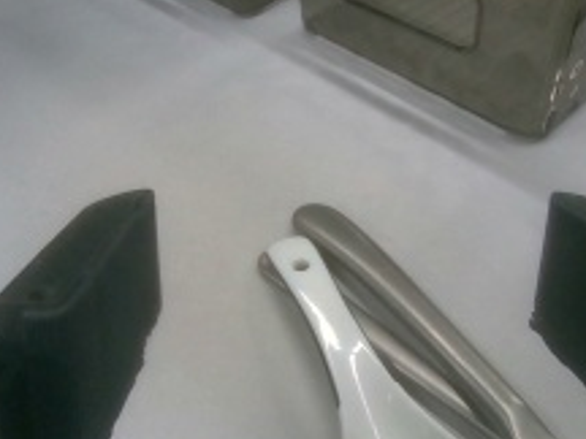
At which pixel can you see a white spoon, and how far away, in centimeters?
(373, 402), 18.5 centimeters

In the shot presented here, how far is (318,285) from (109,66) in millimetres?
190

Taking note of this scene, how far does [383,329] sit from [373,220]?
0.048 meters

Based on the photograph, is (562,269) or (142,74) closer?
(562,269)

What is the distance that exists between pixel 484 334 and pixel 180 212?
12.7 centimetres

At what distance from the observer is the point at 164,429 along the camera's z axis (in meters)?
0.187

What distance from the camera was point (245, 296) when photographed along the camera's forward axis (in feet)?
0.705

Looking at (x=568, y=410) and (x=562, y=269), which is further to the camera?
(x=568, y=410)

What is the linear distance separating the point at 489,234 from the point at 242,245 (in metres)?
0.094

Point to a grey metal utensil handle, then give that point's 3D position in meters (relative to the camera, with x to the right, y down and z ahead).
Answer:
[427,321], at (0.045, 0.034, 0.199)

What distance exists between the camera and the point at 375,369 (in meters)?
0.191

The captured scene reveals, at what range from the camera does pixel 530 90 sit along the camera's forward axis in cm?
23.0

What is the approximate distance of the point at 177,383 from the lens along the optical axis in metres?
0.196

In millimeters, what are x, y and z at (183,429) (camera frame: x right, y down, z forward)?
(-34, 65, 186)

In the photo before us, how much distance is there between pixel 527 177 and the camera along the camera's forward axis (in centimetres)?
23.7

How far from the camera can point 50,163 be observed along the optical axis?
273mm

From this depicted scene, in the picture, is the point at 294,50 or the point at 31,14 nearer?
the point at 294,50

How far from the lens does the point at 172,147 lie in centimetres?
27.2

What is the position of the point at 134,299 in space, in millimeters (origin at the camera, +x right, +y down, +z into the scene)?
(-23, 12, 87)
